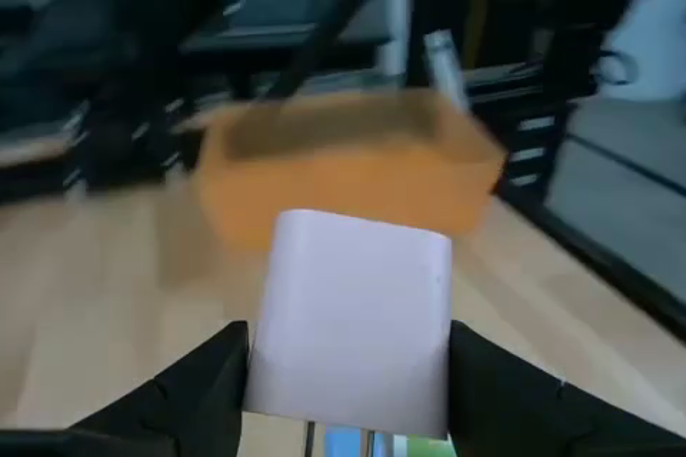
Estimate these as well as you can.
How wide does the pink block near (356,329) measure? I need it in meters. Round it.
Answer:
0.04 m
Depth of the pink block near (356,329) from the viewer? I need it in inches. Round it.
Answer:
4 in
